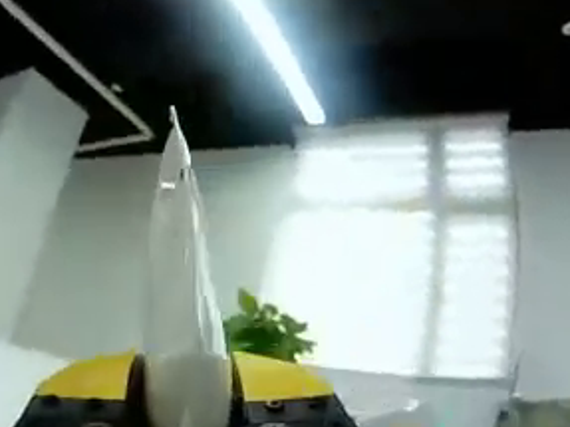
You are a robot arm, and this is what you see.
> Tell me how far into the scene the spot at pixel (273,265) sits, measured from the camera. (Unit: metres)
2.908 metres
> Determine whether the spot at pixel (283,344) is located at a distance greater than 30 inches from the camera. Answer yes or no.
yes
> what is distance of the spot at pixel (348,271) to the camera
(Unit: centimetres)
273.5 centimetres
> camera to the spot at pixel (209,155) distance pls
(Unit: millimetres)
3458 millimetres
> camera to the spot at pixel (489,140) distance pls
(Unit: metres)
2.731 metres
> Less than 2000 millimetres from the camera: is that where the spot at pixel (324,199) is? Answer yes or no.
no
